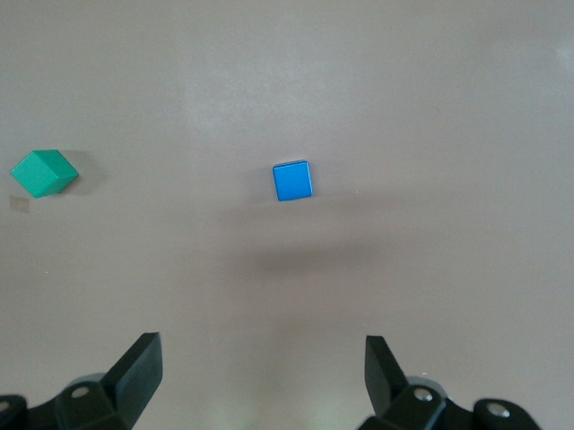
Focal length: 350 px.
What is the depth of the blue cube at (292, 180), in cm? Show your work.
Actual span ≈ 5.2 cm
Opposite edges: (289, 162), (295, 198)
Span in the image = √((295 - 289)² + (198 - 162)²) = 36 px
Distance from the camera = focal length · actual span / span in the image = 350 · 5.2 / 36 = 50.6 cm
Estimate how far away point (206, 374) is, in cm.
61.2
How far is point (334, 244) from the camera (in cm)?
55.9
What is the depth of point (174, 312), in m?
0.584
